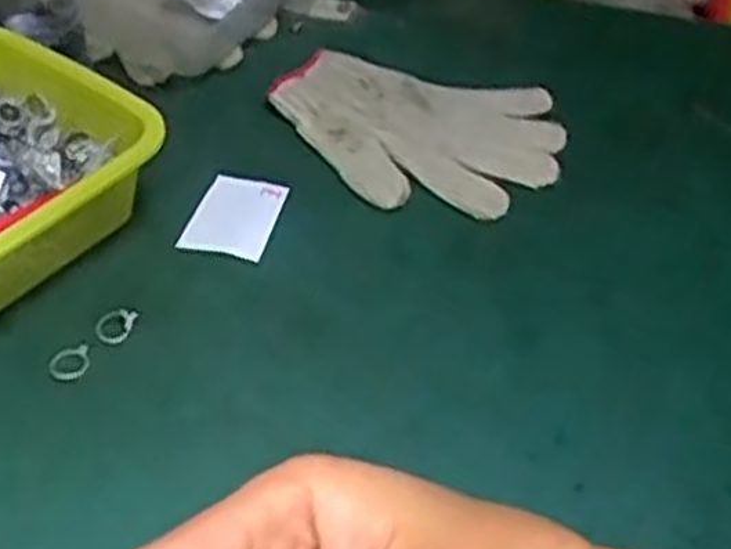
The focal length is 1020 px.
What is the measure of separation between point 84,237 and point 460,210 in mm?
239

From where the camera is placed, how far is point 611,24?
789mm

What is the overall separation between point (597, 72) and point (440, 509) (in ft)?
2.05

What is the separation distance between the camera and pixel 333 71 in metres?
0.77

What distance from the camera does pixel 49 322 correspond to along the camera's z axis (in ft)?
1.94

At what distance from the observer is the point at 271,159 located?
27.81 inches

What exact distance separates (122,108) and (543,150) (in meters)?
0.28

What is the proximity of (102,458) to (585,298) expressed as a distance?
284 mm

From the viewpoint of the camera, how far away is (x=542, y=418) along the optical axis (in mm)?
544

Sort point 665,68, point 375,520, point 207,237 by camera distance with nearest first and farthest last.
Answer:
1. point 375,520
2. point 207,237
3. point 665,68

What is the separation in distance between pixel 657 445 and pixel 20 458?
0.33 m

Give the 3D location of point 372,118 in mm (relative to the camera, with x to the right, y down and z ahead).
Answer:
(5, -113, 736)

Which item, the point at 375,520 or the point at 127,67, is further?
the point at 127,67

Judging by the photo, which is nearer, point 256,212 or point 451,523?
point 451,523

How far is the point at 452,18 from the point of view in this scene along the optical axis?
89.7cm

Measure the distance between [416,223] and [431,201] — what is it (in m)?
0.02

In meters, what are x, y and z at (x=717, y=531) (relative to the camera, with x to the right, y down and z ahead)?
(0.169, 0.123, 0.486)

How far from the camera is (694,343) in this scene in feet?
1.89

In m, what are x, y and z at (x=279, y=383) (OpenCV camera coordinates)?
(-0.047, 0.060, 0.558)

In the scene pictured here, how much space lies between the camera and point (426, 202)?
680 mm

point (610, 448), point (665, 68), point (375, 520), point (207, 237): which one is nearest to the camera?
point (375, 520)

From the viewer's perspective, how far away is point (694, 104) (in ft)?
2.36

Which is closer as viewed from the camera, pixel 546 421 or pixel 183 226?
pixel 546 421
